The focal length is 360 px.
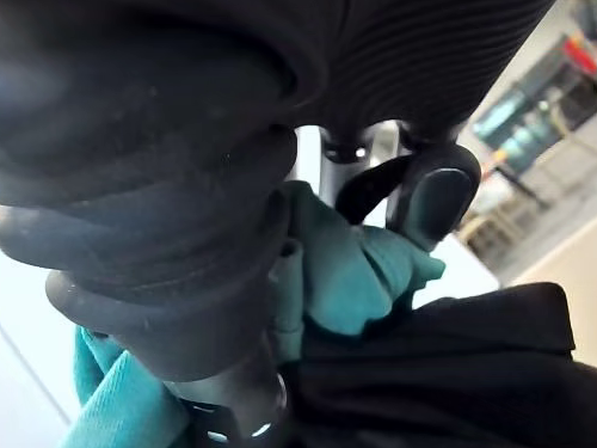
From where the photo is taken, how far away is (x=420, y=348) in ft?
0.31

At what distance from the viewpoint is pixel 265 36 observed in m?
0.05

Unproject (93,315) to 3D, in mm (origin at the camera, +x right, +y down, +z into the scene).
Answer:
(-34, 15, 60)

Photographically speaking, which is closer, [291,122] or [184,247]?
[184,247]

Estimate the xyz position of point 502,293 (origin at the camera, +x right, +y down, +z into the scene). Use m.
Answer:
(0.057, 0.019, 0.100)

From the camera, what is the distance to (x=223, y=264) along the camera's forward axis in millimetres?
57

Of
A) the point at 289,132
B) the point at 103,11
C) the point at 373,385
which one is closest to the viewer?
the point at 103,11

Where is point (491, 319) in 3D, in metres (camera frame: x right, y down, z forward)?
(0.052, 0.026, 0.096)

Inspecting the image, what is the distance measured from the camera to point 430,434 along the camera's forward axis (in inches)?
3.28

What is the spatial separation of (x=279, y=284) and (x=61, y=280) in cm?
4.1

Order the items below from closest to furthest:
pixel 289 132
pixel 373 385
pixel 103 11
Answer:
pixel 103 11, pixel 289 132, pixel 373 385

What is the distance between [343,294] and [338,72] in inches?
2.08

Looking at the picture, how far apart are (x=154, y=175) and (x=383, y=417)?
0.07 m

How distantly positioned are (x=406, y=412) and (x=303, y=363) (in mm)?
27

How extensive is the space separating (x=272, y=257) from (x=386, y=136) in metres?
0.08

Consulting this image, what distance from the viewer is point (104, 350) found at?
8.9 cm

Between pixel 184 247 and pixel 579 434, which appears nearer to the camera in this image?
pixel 184 247

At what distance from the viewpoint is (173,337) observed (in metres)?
0.06

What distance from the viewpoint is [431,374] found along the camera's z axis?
89 mm

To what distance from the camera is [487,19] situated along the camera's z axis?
0.201ft

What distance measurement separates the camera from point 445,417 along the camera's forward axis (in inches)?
3.34

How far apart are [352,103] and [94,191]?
0.06 metres

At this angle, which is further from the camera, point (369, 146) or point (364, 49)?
point (369, 146)
